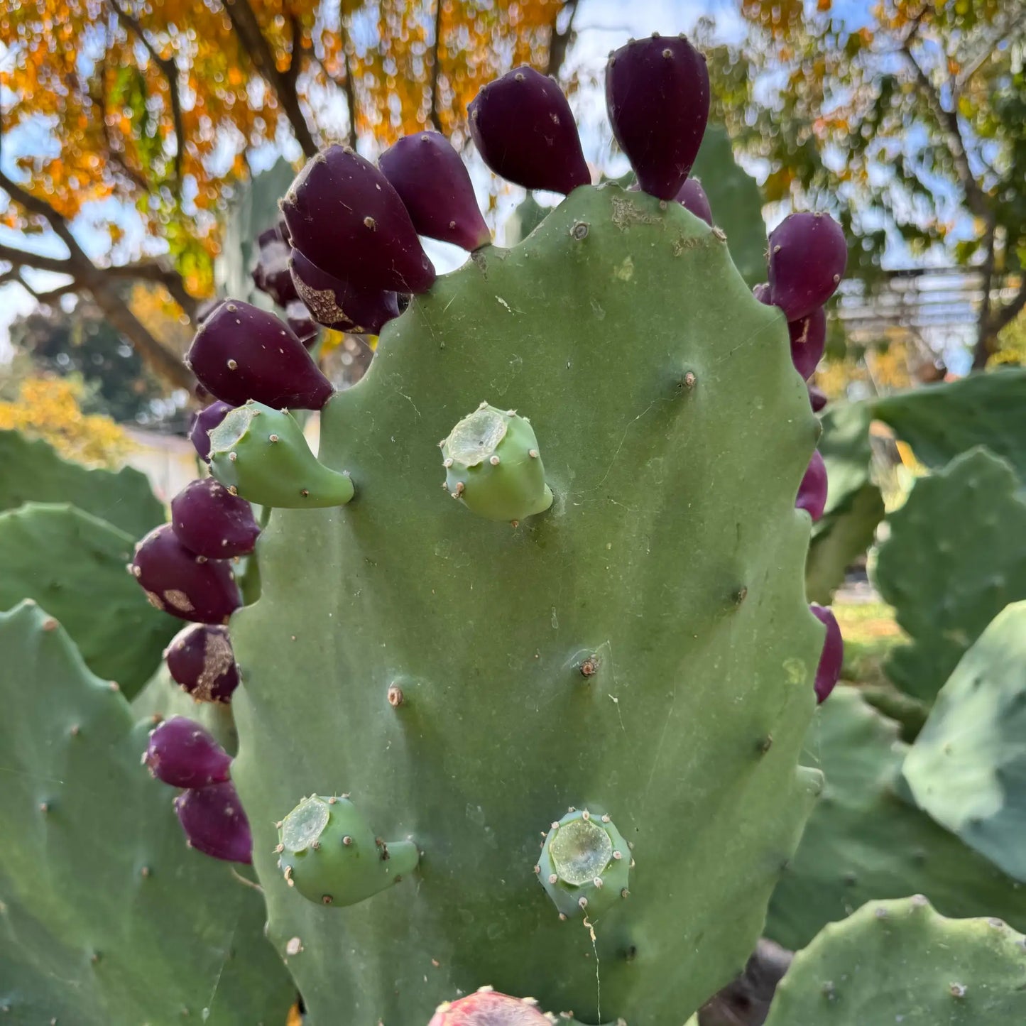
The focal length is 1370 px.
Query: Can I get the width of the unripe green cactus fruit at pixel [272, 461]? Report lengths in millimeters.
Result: 33 millimeters.
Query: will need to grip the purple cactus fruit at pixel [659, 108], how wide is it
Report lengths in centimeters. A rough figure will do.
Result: 4 centimeters.
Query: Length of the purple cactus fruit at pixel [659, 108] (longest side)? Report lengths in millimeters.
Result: 63 millimeters.
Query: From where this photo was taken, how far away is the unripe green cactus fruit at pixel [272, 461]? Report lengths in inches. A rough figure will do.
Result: 19 inches.
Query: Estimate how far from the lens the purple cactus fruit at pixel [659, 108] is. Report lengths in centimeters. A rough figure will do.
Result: 53 centimeters.
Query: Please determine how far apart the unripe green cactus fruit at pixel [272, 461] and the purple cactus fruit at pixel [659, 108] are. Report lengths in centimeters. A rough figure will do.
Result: 20 centimeters.
